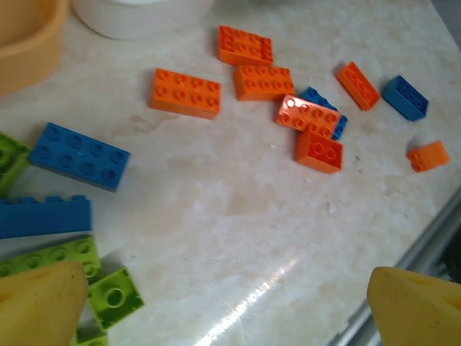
1. How much must you move, and which ways, to put your fingers on the orange rounded plastic tub at pixel 31,23?
17 cm left, 8 cm up and 20 cm forward.
2. How much must you move, and which ways, to put your fingers on the green brick at pixel 114,298?
8 cm left, 9 cm down and 7 cm forward.
3. Distance from the jaw tips to the blue lego at pixel 27,218 along the approach axis?
8 cm.
4. Is the gap between the fingertips and the blue brick at pixel 65,151 smaller than 28 cm? Answer yes or no.
Yes.
5. Should you shift left or right to be lined up with the blue lego at pixel 27,218?
Left.
